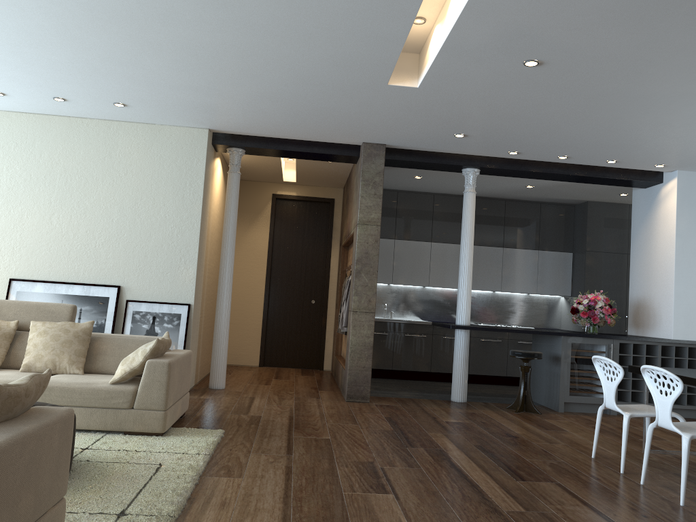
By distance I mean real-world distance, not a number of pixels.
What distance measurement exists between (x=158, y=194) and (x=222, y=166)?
5.27 ft

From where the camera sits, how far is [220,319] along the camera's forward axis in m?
7.18

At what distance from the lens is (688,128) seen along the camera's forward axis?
5767 mm

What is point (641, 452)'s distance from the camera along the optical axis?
17.1ft

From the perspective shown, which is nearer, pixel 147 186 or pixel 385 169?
pixel 147 186

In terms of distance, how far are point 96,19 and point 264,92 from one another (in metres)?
1.65

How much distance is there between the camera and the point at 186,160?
6858mm

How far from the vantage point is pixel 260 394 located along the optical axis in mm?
6929

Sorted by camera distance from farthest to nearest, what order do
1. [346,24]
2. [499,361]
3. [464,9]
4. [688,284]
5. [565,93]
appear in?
[499,361] > [688,284] > [565,93] > [346,24] > [464,9]

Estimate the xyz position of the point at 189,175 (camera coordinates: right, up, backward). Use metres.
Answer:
(-1.80, 0.98, -6.85)

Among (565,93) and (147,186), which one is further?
(147,186)

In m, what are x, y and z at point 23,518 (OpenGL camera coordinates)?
(-1.16, -0.92, -2.15)

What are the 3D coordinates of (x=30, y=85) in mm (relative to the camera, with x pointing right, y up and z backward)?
(-3068, 1690, -5820)

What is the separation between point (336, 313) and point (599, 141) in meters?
4.64

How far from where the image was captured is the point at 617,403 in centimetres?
715

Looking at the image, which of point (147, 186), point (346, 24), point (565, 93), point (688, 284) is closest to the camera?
point (346, 24)

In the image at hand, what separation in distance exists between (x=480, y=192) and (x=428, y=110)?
4.05 m

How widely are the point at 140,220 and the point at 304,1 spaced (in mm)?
3789

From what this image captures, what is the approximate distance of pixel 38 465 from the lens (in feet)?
7.36

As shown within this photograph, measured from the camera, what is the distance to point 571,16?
12.4ft

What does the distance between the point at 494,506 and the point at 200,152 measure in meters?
5.00

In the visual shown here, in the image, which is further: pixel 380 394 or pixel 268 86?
pixel 380 394

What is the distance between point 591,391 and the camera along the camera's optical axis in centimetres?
714
